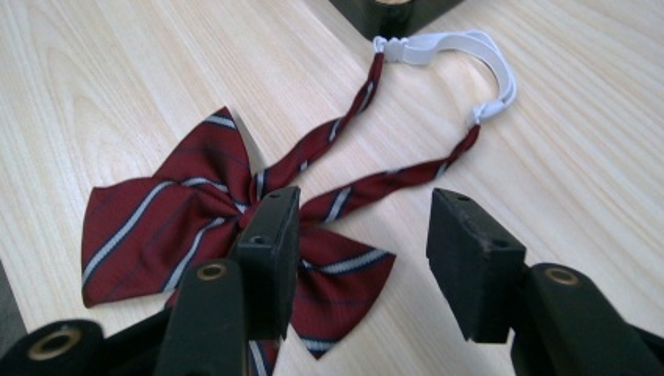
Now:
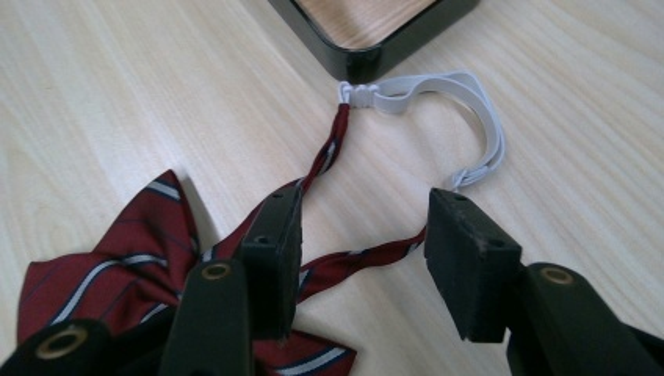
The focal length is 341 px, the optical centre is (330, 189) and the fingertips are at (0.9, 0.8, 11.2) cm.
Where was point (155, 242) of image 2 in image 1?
[211, 166]
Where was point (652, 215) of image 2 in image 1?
[641, 146]
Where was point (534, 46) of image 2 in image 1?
[534, 16]
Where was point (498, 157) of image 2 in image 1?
[511, 95]
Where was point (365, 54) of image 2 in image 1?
[398, 14]
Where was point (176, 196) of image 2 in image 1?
[232, 126]
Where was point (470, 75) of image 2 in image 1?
[484, 35]
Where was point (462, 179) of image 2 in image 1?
[481, 111]
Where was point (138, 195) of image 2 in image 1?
[196, 128]
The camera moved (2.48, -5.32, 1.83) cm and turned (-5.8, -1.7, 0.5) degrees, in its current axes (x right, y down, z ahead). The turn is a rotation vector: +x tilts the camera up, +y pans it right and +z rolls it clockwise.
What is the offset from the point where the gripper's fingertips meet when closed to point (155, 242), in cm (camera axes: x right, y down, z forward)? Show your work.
Same point in image 1: (211, 166)
Lens distortion: small
With the camera's turn undone = (211, 166) rotated by (5.8, 1.7, -0.5) degrees = (221, 132)
Parallax in y = 132 - 242 = -110 px
Pixels from centre = 132 - 189 = -57 px
Depth = (focal length * move down - pixels from centre * move ahead) / parallax = (341 * (-5.32) - (-57) * 1.83) / (-110) = (-1814.12 - (-104.31)) / (-110) = -1709.81 / (-110) = 15.5 cm
Right of the camera = (x - centre x) * depth / focal length = (155 - 330) * 15.5 / 341 = -8.0 cm
Down from the camera = (y - centre y) * depth / focal length = (242 - 189) * 15.5 / 341 = 2.4 cm
Offset = (right, down, depth) - fingertips = (-8.0, 2.4, 15.5) - (0.9, 0.8, 11.2) = (-8.9, 1.6, 4.3) cm
Between the fingers? no
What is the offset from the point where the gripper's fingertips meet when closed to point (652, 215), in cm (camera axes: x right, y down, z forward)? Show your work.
Same point in image 1: (641, 146)
Lens distortion: small
With the camera's turn undone = (641, 146) rotated by (5.8, 1.7, -0.5) degrees = (666, 106)
Parallax in y = 106 - 215 = -109 px
Pixels from centre = 106 - 189 = -83 px
Depth = (focal length * move down - pixels from centre * move ahead) / parallax = (341 * (-5.32) - (-83) * 1.83) / (-109) = (-1814.12 - (-151.89)) / (-109) = -1662.23 / (-109) = 15.2 cm
Right of the camera: about 14.5 cm
Down from the camera: about 1.2 cm
Offset = (right, down, depth) - fingertips = (14.5, 1.2, 15.2) - (0.9, 0.8, 11.2) = (13.6, 0.4, 4.0) cm
Between the fingers? no
